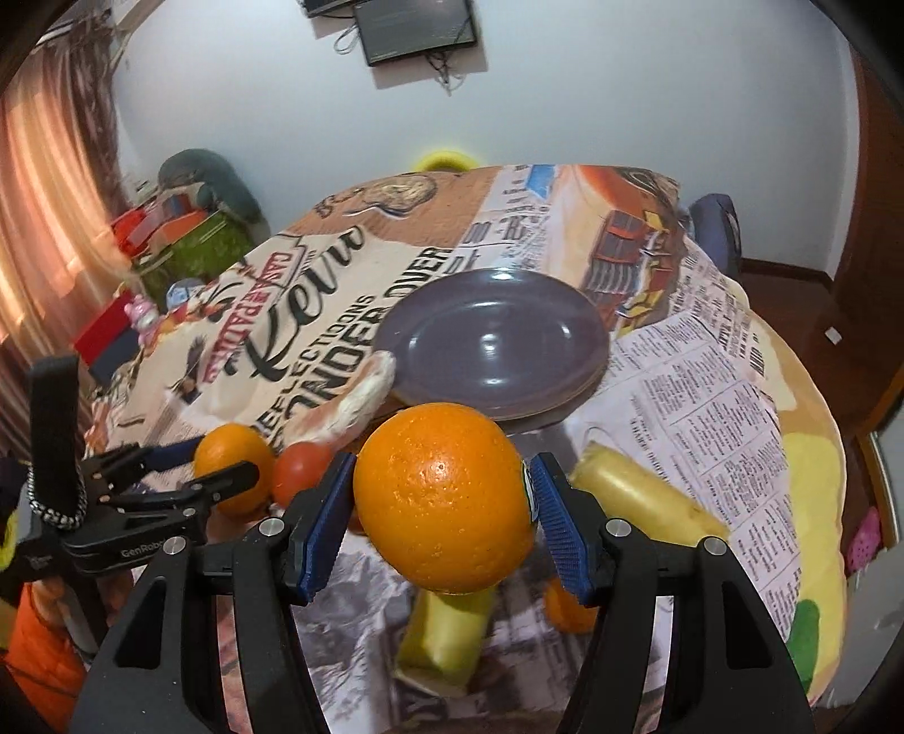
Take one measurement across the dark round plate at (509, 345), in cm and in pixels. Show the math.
True size ≈ 19.1 cm
Edges: (374, 344), (608, 344)
Apparent size = 608 - 374 = 234 px
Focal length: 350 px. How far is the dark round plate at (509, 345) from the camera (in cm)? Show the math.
Distance from the camera = focal length * true size / apparent size = 350 * 19.1 / 234 = 28.6 cm
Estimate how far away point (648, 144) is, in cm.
93.6
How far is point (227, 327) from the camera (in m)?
0.369
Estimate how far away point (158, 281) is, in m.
1.171
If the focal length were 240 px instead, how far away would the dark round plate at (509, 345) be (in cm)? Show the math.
Distance from the camera = focal length * true size / apparent size = 240 * 19.1 / 234 = 19.6 cm
